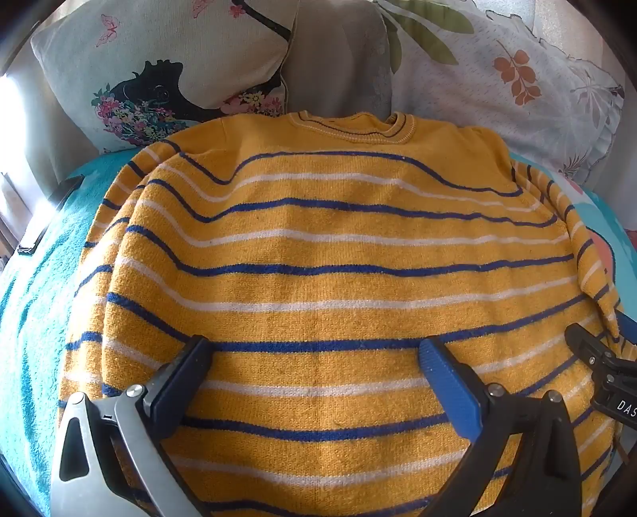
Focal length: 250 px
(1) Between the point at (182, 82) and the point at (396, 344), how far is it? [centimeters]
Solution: Approximately 29.5 cm.
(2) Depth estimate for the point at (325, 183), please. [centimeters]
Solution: Approximately 14.3 cm.
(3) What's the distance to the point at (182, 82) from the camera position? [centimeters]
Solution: Approximately 17.3 cm.
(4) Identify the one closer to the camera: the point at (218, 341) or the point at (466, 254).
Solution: The point at (218, 341).
